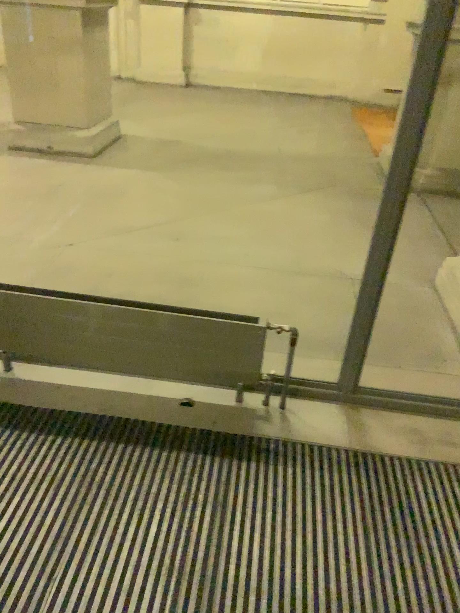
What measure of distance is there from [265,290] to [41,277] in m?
1.27

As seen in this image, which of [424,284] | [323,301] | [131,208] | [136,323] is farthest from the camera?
[131,208]

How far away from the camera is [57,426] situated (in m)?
1.89

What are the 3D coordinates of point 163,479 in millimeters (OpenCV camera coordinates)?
(-224, 608, 1722)

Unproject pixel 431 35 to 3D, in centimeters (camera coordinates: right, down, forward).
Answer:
(57, -75, 143)

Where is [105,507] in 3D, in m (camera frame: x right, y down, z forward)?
(-0.39, 0.66, 1.61)

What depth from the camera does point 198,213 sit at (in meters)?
3.80

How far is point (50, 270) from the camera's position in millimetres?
2914

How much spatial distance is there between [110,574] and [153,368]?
0.78 metres

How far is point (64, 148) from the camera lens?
189 inches

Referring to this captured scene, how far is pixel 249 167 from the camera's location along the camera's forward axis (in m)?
4.78

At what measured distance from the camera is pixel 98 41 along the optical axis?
4418 millimetres

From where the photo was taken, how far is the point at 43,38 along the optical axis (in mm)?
4367

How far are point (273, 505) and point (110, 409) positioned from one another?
2.39 feet

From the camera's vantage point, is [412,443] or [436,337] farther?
[436,337]

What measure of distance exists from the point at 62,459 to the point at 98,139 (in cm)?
376

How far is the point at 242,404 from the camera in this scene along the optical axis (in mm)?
2055

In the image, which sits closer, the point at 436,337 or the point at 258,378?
the point at 258,378

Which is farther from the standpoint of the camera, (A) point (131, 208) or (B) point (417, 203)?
(B) point (417, 203)

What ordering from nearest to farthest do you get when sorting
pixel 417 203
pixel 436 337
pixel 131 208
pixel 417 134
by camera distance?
pixel 417 134, pixel 436 337, pixel 131 208, pixel 417 203

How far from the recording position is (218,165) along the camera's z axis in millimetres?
4797

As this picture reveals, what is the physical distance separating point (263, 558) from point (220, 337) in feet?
2.47

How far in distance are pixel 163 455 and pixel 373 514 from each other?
74 centimetres
